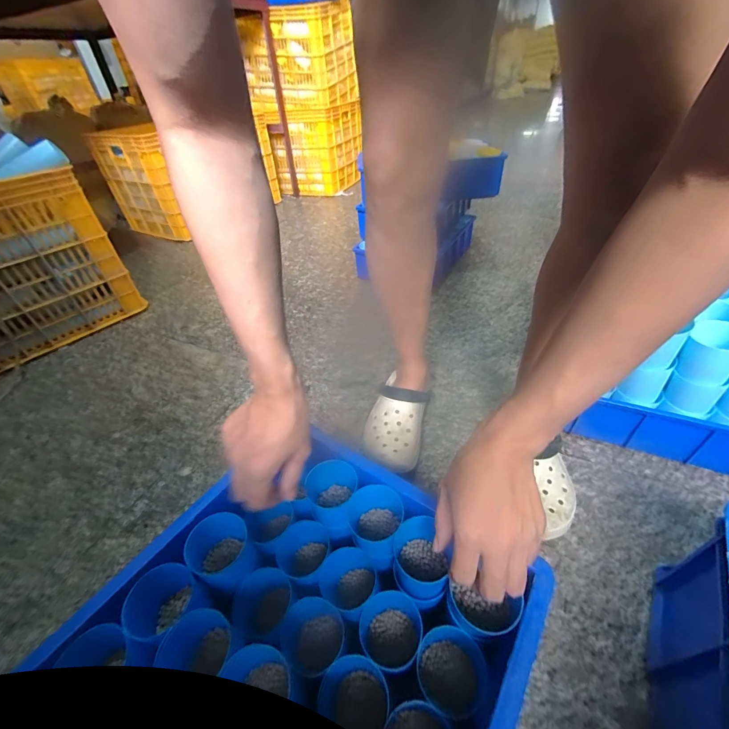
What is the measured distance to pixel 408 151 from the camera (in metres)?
0.343

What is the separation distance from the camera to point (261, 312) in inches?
11.49

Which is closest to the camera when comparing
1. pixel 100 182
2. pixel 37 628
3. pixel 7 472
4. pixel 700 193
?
pixel 700 193

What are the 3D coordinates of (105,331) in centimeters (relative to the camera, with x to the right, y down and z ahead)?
(-73.6, -9.5, 96.5)

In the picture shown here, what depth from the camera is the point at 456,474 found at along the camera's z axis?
28.7 cm

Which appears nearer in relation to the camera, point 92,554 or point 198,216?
point 198,216

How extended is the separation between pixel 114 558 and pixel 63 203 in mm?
827

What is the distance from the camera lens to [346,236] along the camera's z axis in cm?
143.4

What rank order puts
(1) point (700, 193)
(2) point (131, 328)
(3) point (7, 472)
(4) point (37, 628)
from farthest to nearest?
(2) point (131, 328)
(3) point (7, 472)
(4) point (37, 628)
(1) point (700, 193)

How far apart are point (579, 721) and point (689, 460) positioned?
0.412 meters

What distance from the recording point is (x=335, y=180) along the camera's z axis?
1.758 m

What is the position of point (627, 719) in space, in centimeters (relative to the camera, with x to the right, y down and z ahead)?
(27.1, 36.6, 34.8)

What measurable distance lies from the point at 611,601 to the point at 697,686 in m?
0.133

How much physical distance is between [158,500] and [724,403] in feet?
2.899

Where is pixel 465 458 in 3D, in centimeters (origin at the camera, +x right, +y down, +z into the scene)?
(8.6, 8.0, 28.6)

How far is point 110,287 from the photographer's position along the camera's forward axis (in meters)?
0.963

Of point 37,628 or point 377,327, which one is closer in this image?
point 37,628

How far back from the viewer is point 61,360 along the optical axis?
0.874m

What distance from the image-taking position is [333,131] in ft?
5.302

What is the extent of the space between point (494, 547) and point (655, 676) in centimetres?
31.8

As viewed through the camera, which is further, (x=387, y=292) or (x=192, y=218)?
(x=387, y=292)

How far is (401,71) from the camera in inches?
12.93

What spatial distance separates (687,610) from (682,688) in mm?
71
